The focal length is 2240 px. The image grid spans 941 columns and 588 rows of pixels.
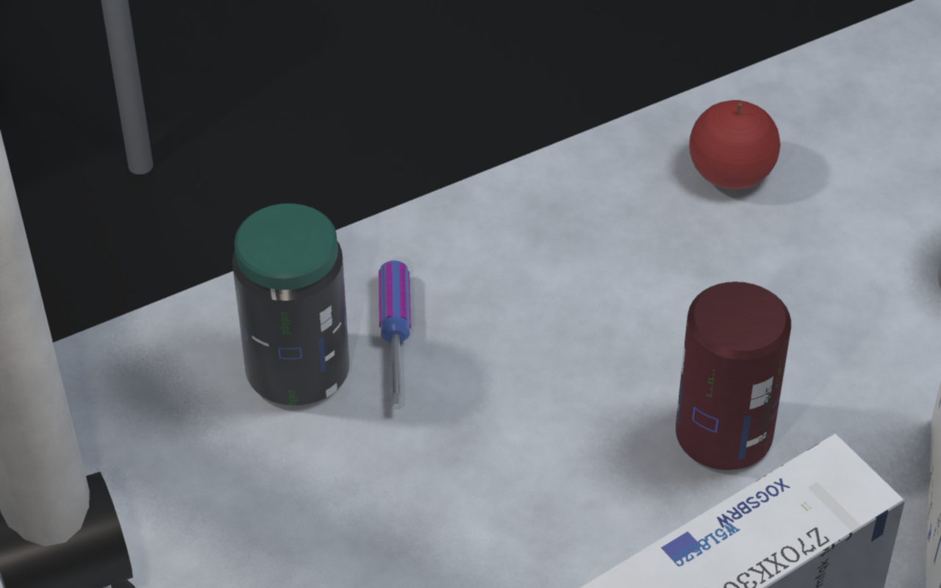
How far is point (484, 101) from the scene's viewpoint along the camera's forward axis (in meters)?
2.616

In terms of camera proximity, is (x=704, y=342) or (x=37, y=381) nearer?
(x=37, y=381)

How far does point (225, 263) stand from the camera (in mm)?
2446

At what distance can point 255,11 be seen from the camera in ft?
8.930

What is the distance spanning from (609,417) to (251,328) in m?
0.251

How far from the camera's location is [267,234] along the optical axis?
144.9 cm

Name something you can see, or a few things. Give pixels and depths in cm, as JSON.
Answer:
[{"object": "jar", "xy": [291, 304], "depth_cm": 144.1}, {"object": "can", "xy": [731, 375], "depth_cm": 141.1}]

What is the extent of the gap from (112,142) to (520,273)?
1.076 meters

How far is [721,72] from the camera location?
8.688 ft

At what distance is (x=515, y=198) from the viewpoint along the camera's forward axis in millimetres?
1656

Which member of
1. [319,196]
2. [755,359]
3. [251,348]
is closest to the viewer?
[755,359]

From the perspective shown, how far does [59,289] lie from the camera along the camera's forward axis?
2.421m

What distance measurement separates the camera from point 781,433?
150.9 cm

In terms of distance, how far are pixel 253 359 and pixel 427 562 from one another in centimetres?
18.5

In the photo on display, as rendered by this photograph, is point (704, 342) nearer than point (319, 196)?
Yes

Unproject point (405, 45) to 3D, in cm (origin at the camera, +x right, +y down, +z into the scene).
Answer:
(-7.8, -29.8, 268.1)

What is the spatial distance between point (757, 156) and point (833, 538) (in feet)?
1.795

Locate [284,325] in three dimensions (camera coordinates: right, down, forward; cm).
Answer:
(-12.1, 2.0, 145.6)
